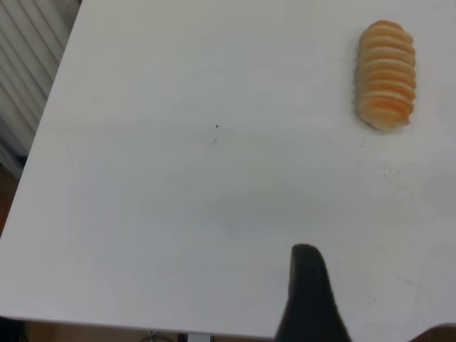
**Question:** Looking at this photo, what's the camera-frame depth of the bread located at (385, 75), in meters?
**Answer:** 0.484 meters.

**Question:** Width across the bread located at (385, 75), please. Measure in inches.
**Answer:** 2.6 inches.

